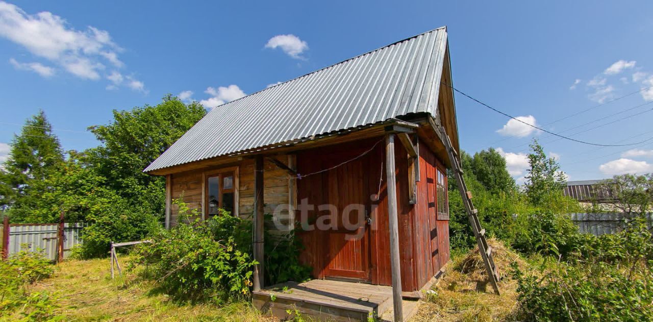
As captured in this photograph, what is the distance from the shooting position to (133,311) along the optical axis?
5152 millimetres

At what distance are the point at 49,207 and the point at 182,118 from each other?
28.6 feet

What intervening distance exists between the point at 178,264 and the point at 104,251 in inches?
338

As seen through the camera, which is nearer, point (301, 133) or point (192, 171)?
point (301, 133)

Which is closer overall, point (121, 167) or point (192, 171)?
point (192, 171)

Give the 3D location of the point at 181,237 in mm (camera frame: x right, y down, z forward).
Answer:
(-2610, 1376, 5672)

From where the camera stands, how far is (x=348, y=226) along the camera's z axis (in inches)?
216

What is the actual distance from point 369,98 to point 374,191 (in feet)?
5.29

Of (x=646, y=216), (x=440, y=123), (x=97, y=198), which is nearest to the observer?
(x=440, y=123)

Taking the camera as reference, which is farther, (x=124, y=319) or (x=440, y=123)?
(x=440, y=123)

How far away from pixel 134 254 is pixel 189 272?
2.65 m

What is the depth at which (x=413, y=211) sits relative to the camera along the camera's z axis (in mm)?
4949

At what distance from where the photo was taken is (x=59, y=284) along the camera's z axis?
24.4 feet

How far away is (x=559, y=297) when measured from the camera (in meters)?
3.01

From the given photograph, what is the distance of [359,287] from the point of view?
496 centimetres

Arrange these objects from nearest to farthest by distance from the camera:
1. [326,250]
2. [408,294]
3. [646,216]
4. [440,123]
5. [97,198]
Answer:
1. [408,294]
2. [326,250]
3. [440,123]
4. [646,216]
5. [97,198]

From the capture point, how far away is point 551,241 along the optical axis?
382 centimetres

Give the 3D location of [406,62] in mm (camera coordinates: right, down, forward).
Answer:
(1607, -1969, 6309)

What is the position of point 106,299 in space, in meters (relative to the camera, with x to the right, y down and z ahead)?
(-4.13, 2.61, 5.93)

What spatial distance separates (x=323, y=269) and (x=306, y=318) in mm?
1357

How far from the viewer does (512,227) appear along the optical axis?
31.7 feet

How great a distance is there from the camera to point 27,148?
85.7 ft

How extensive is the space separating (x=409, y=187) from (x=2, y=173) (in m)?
34.3
